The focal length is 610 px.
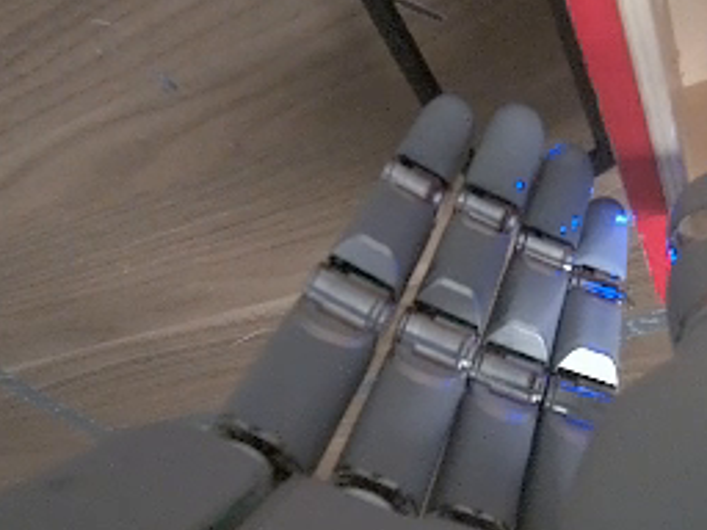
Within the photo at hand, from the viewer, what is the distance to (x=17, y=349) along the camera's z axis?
1.488 feet

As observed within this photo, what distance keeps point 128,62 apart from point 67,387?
28.0 centimetres

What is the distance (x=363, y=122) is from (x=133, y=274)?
17.0 centimetres

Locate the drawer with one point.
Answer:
(608,48)

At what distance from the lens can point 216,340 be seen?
0.409 meters

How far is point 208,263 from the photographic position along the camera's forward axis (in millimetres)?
357

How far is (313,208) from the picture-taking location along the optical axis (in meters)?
0.311

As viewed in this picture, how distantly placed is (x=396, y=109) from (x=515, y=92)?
0.159 feet

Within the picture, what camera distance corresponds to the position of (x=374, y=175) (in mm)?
290

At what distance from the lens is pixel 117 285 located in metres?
0.386

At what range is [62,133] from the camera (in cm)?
31.2

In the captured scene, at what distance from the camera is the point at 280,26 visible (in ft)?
0.823

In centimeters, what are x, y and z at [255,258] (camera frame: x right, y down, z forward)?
(-4.6, -0.1, 34.6)

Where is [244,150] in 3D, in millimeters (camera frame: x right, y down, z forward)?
(-42, -43, 296)

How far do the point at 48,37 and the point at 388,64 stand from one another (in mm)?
125
